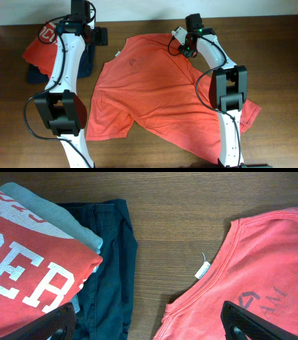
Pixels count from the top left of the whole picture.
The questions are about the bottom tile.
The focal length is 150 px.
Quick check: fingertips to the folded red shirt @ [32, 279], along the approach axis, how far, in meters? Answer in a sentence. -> Only counting the approach direction, the folded red shirt @ [32, 279] is forward of the fingertip plane by 0.064m.
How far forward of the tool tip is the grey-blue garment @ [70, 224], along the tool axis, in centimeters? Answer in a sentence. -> Only counting the approach direction, the grey-blue garment @ [70, 224] is forward of the fingertip plane by 13.8cm.
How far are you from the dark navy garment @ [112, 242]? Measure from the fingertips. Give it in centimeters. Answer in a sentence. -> The dark navy garment @ [112, 242] sits 17.3cm from the gripper's fingertips.
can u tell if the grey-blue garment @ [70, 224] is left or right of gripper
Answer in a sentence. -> For alignment with the grey-blue garment @ [70, 224], the direction of travel is left.
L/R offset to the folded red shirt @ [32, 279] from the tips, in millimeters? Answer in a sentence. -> Measured sideways from the fingers, the position of the folded red shirt @ [32, 279] is 126mm left.
